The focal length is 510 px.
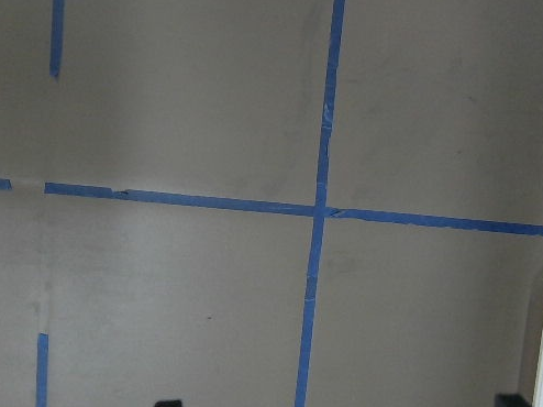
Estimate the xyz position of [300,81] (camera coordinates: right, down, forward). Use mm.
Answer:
(26, -109, 462)

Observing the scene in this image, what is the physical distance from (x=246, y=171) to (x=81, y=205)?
153 mm

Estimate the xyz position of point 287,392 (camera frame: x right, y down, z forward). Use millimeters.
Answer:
(15, 183, 490)

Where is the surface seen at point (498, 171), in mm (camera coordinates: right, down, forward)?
(211, -30, 466)

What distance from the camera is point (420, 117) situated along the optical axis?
46.3cm

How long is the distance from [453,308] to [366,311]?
84 millimetres

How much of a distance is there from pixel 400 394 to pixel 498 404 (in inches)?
14.95

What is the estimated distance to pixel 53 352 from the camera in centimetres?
49.0

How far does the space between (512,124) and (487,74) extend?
0.052 m

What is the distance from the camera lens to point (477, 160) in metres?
0.466

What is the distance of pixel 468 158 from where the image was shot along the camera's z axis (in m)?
0.466

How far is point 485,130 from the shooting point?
0.463 m

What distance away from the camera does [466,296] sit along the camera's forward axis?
47.8 centimetres

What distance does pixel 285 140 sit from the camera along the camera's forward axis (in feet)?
1.534

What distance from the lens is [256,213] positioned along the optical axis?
0.474 m

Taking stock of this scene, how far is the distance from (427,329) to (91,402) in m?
0.330

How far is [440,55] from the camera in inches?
18.03

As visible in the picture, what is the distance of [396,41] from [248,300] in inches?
10.73
